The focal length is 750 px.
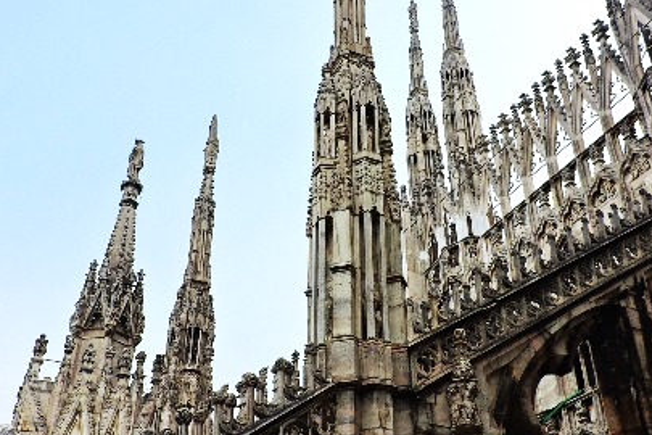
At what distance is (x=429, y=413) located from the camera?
29.6 ft

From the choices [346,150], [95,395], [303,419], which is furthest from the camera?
[95,395]

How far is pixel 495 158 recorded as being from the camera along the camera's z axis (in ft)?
83.7

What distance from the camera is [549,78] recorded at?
77.0ft

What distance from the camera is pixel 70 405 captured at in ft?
74.1

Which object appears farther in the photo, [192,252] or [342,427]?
[192,252]

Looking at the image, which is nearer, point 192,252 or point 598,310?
point 598,310

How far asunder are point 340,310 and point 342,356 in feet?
2.06

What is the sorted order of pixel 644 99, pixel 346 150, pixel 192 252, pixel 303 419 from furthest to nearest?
pixel 192 252, pixel 644 99, pixel 346 150, pixel 303 419

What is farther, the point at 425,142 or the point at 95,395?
the point at 425,142

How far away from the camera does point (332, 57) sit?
1223 cm

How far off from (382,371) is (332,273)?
146cm

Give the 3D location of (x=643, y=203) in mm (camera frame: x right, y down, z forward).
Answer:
(5627, -245, 13341)

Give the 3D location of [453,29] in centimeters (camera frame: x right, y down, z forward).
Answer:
(576, -850, 3380)

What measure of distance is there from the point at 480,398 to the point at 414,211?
2029 centimetres

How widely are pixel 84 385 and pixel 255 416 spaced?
1614cm

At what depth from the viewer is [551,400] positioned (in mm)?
19192

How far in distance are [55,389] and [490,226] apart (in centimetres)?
1483

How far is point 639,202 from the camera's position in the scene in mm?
13504

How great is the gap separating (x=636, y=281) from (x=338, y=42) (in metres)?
6.13

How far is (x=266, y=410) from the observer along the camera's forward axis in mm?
8374

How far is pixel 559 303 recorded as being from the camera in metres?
10.7

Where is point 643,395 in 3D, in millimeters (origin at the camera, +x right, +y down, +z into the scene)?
(4737, 2653, 11330)
